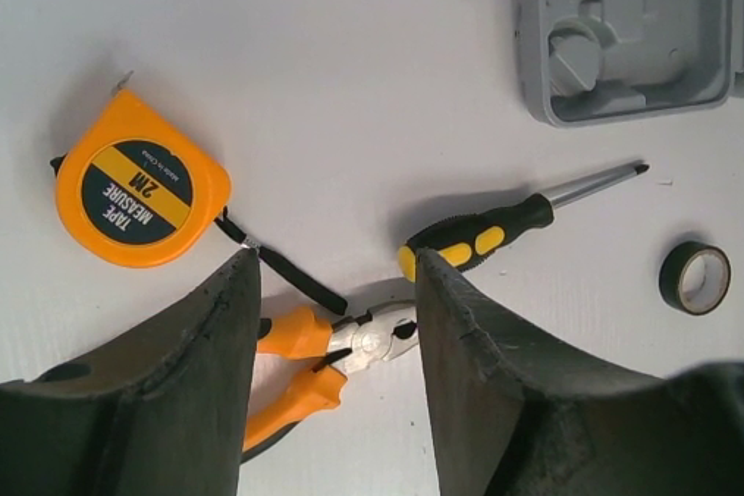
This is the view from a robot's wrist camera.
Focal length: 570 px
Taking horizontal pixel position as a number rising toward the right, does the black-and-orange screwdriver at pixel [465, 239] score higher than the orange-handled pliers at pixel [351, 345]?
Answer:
yes
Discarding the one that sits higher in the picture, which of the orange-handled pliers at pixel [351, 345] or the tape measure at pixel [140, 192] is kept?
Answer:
the orange-handled pliers
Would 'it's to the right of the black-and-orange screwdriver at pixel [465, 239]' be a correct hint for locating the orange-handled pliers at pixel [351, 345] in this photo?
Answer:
no
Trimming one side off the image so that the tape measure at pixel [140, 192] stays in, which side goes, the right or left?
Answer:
right
